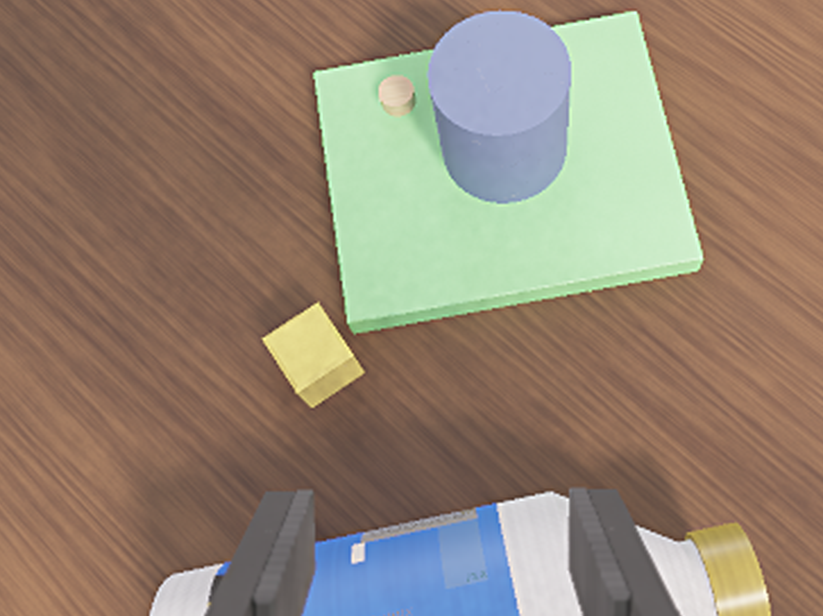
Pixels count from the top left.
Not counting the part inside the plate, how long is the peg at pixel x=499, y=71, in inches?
2
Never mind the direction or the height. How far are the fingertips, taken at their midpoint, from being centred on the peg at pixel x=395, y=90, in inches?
7
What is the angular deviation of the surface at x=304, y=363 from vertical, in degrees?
89
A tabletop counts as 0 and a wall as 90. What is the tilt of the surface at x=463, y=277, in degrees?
0
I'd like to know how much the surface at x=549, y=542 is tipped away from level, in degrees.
32
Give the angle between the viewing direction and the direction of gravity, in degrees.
21
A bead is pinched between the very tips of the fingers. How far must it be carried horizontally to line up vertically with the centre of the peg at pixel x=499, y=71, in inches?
6
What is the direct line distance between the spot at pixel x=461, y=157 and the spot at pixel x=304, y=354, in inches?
3
